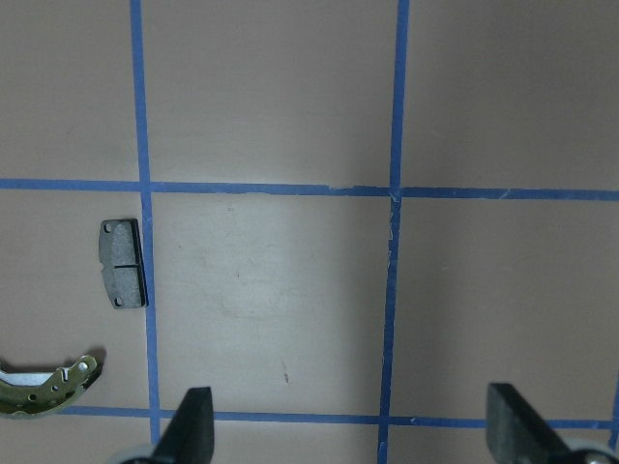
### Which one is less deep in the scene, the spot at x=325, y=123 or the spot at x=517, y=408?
I'd say the spot at x=517, y=408.

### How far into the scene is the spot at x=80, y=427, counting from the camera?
Estimated at 47.9 centimeters.

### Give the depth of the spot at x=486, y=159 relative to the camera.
42.1 centimeters, roughly.

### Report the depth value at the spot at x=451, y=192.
42.8 centimeters, roughly.

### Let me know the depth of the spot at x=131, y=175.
It's about 43.1 centimeters away.

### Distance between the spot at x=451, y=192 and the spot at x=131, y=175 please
They're about 30.7 centimeters apart.

